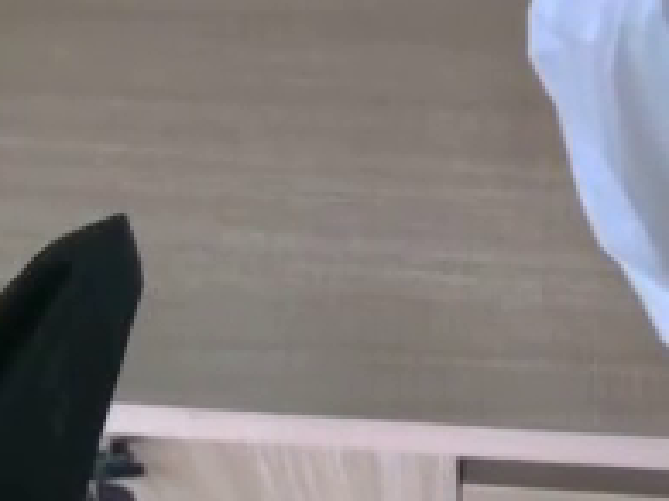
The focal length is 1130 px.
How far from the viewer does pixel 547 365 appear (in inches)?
17.45

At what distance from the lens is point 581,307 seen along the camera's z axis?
1.504 ft

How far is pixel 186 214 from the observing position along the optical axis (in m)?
0.50

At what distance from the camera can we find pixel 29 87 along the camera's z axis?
0.55 m

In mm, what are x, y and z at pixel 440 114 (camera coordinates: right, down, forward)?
(53, -62, 525)

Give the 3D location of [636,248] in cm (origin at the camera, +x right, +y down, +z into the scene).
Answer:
(11.5, 0.0, 41.0)

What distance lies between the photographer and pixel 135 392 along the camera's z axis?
17.88 inches

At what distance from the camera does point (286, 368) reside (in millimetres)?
453

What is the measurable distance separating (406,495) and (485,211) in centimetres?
14.9

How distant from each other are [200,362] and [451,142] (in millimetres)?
153

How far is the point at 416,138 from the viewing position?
0.52 meters

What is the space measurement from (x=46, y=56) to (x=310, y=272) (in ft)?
0.60

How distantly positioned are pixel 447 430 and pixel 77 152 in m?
0.22

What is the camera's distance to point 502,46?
54.7cm

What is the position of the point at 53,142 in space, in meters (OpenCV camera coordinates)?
(-0.124, -0.048, 0.531)

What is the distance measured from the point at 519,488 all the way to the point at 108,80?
0.27m

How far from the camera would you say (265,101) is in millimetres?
536

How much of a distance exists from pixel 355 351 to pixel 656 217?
13.5 cm
